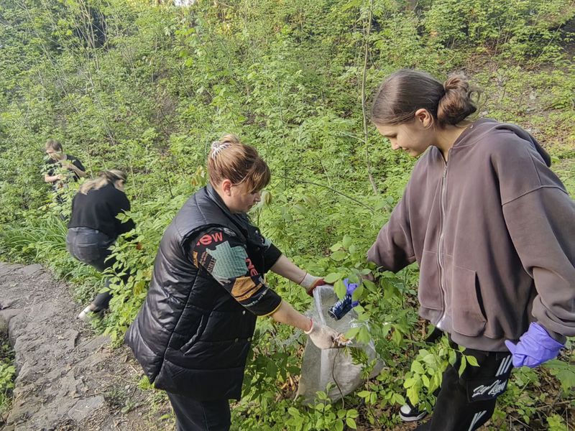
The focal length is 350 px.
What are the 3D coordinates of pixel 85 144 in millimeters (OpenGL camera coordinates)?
(-4675, 1642, -8070)

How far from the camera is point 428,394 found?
6.81 feet

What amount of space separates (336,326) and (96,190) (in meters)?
2.97

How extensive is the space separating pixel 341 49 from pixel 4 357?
848cm

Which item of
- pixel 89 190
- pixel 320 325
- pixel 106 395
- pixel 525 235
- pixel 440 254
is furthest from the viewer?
pixel 89 190

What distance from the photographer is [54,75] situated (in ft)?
30.5

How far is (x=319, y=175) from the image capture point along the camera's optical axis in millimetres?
3822

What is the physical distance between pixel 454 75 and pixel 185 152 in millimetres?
4580

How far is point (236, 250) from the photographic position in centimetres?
148

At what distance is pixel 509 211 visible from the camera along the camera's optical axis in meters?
1.21

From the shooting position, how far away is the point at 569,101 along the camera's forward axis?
7000 millimetres

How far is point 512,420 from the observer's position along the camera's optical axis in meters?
2.13

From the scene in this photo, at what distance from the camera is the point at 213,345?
166 cm

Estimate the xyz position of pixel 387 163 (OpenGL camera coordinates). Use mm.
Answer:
(1437, 752, -5023)

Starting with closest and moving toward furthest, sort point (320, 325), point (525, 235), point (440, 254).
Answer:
point (525, 235)
point (440, 254)
point (320, 325)

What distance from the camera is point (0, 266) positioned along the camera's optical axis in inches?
230

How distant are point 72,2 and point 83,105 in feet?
9.38

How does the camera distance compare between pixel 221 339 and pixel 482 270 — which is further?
pixel 221 339

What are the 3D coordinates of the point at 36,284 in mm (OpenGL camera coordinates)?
(-3767, -1029, -5219)

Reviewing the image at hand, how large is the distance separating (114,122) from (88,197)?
17.6 feet

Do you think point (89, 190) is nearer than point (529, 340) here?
No

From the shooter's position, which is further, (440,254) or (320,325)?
(320,325)

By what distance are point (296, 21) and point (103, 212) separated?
7.79m
